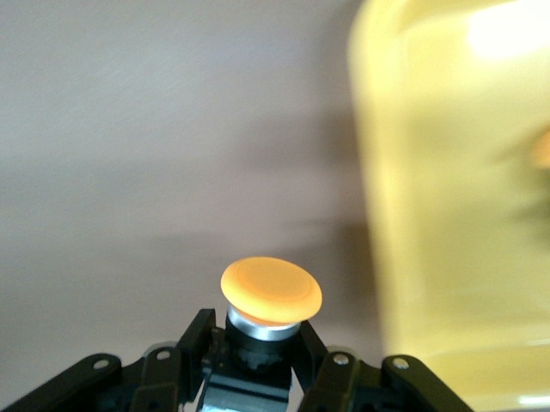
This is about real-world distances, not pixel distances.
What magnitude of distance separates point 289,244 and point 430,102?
119mm

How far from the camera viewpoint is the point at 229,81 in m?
0.191

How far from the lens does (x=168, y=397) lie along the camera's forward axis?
0.290ft

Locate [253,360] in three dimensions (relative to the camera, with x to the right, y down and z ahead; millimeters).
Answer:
(-8, 55, 119)

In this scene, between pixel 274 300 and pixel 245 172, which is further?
pixel 245 172

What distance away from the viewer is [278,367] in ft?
0.409

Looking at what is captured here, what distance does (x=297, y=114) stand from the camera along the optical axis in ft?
0.634

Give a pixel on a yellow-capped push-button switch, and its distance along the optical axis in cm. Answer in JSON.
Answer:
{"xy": [271, 296], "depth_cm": 11.8}

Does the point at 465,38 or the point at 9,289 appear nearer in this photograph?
the point at 465,38

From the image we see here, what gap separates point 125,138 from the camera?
0.204 metres

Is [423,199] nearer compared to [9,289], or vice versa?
[423,199]

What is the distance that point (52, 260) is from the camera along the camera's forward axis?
0.756 feet

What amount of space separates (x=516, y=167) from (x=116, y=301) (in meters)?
0.277

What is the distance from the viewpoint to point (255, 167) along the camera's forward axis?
0.673ft

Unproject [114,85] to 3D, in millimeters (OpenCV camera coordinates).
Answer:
(-96, -72, 195)

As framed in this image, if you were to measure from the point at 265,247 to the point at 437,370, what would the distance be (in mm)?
145

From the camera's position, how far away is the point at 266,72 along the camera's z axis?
18.8cm

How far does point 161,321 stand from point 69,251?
8.0cm
